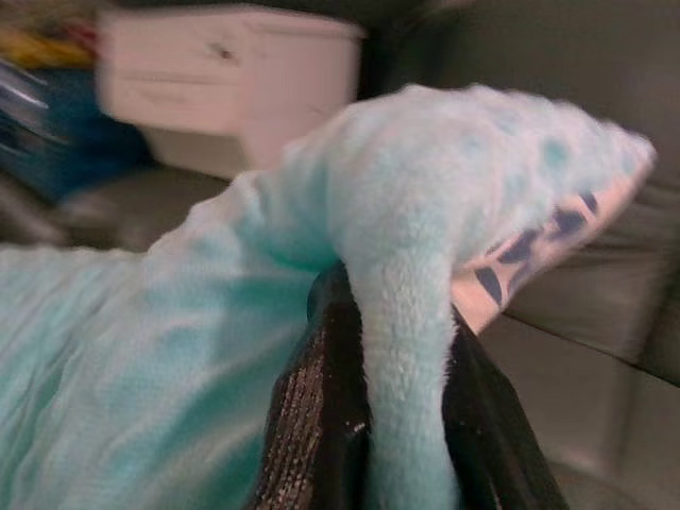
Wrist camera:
the spot at [70, 340] further than 60 millimeters from cam
Yes or no? yes
Are the camera and the spot at [136, 443] separated by more than 200 millimeters? Yes or no? no
How much distance separates the camera from the spot at [555, 124]? A rough figure will do. 121 millimeters
Do you think the spot at [173, 393] or the spot at [389, 393] is closer to the camera? the spot at [389, 393]
